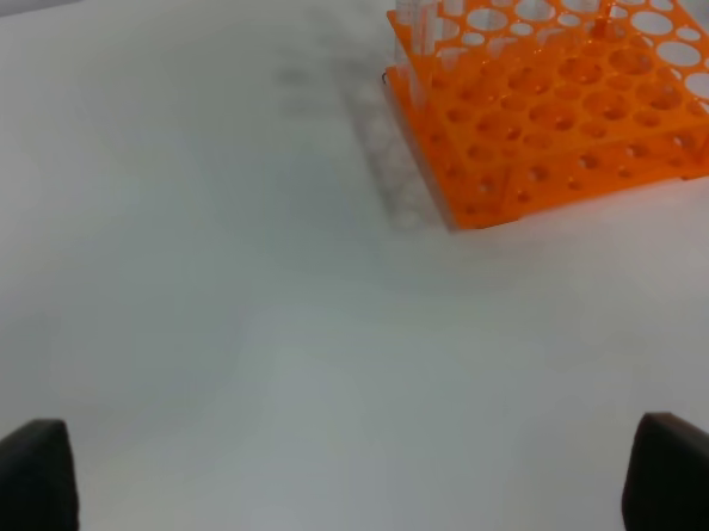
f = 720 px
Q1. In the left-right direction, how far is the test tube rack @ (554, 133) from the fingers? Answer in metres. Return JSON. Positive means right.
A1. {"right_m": 0.12}

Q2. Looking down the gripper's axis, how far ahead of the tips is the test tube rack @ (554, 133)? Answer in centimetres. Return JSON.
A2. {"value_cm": 31}

